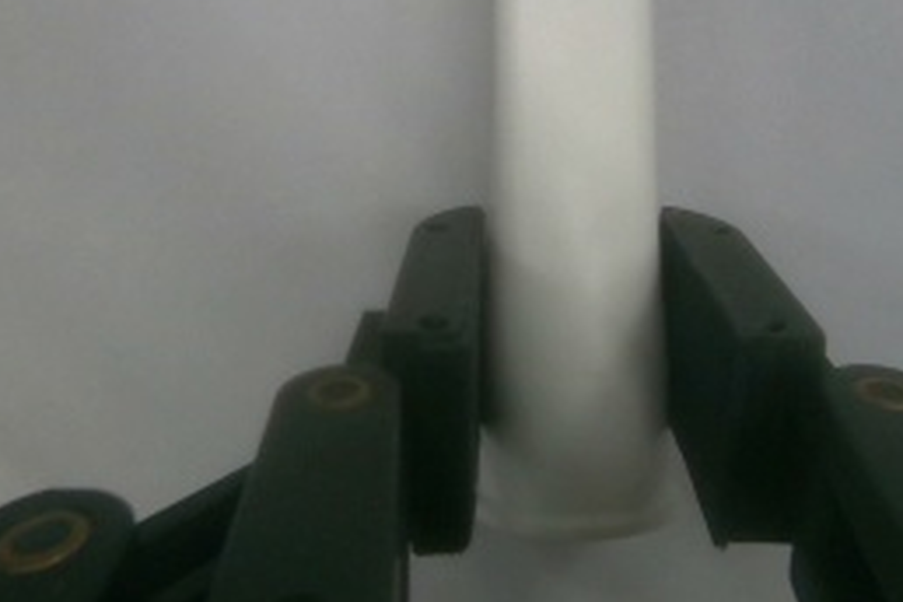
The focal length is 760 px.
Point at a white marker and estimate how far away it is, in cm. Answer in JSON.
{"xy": [575, 148], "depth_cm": 7.5}
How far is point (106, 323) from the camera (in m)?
0.109
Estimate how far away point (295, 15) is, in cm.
11.1
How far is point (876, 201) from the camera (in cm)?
11.3
